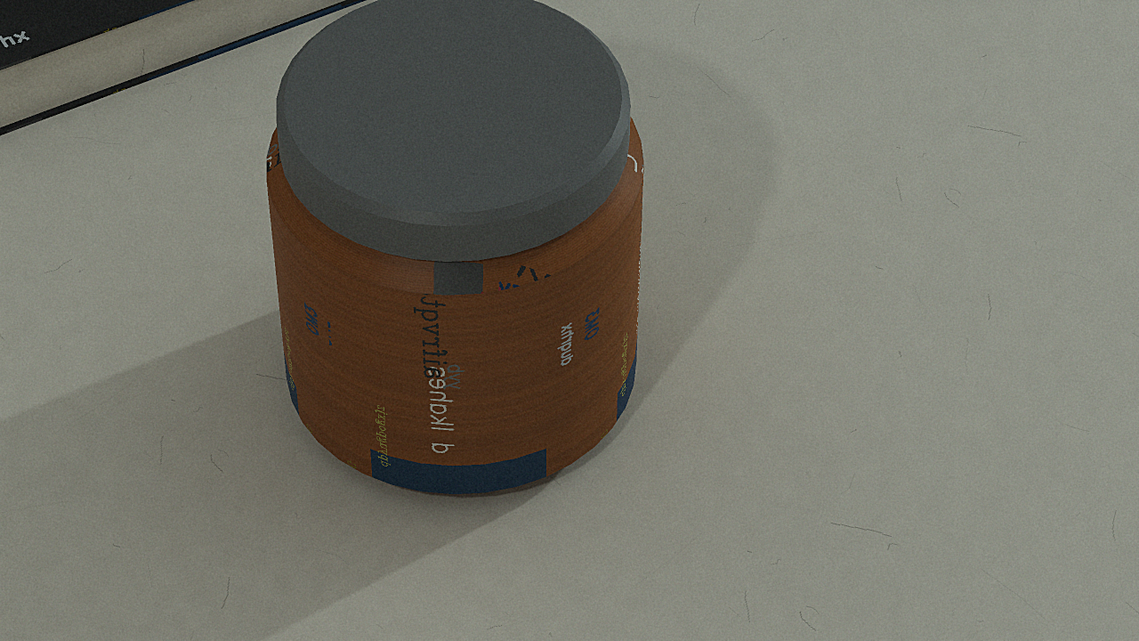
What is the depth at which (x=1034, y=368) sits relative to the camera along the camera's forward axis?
2.264ft

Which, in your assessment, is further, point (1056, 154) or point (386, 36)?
point (1056, 154)

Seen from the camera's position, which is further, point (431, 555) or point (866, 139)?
point (866, 139)

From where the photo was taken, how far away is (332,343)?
0.628 metres

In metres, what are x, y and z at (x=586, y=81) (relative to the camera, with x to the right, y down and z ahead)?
(0.004, -0.055, 0.622)

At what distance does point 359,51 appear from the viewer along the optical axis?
62.8 centimetres

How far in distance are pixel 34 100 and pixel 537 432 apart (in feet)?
0.642

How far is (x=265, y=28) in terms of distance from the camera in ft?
2.550

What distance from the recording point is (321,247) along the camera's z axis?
61.0 centimetres

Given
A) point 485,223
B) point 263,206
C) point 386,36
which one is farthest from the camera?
point 263,206

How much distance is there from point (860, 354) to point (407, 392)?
0.426 feet

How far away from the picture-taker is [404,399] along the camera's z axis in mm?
630

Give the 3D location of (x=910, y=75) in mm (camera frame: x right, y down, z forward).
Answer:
(97, -69, 768)

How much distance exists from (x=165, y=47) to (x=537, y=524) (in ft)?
0.645

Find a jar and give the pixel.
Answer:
(456, 240)

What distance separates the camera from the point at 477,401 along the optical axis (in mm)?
629

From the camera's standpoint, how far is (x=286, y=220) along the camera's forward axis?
0.617 m

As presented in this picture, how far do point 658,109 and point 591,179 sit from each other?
15.8cm
